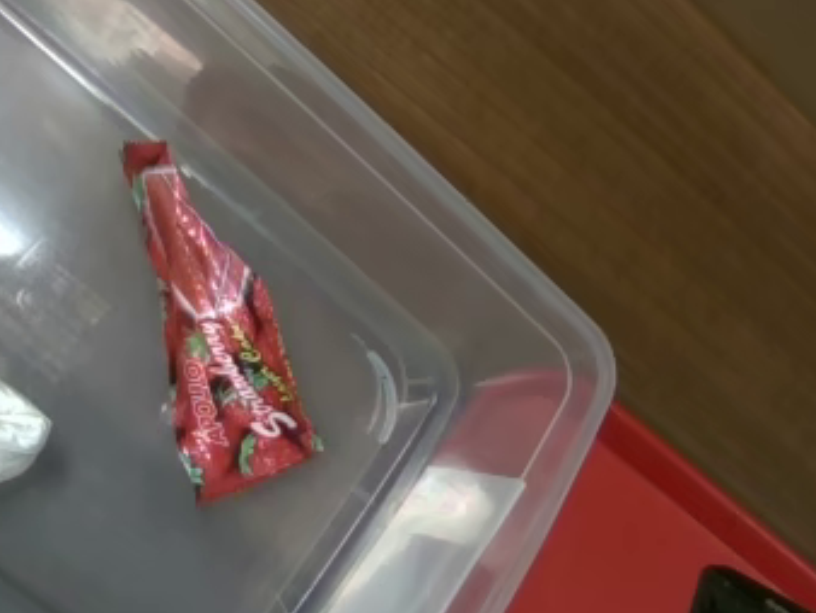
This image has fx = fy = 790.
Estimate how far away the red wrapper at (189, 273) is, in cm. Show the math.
True size ~ 13.5 cm
Endpoints: (144, 143), (261, 480)
Size in pixels = sqrt((261 - 144)**2 + (480 - 143)**2) = 357 px
Distance from the camera = focal length * true size / size in pixels = 790 * 13.5 / 357 = 29.9 cm
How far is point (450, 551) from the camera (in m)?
0.25
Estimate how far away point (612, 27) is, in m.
0.41
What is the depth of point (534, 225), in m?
0.38
